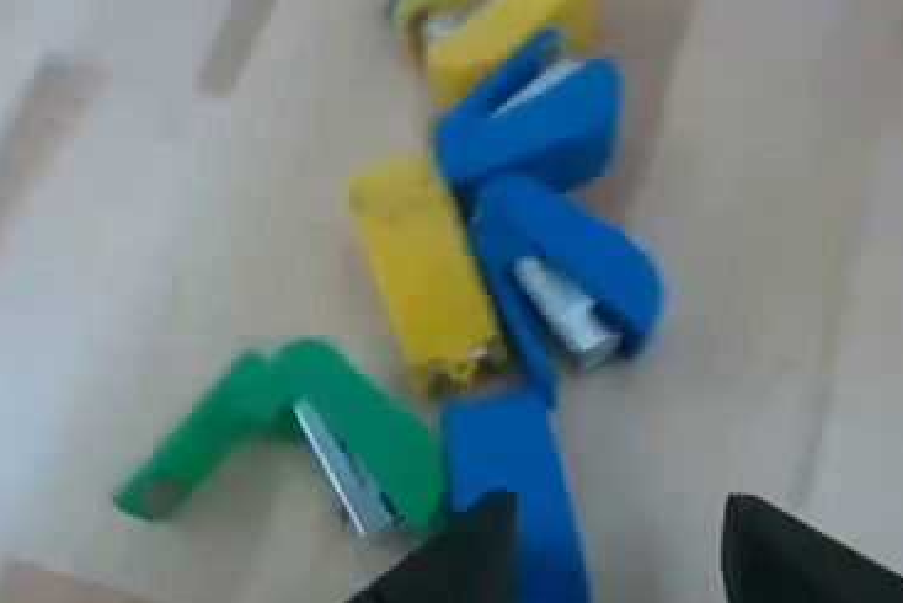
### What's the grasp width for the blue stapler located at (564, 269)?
Somewhere near 1.0 inches.

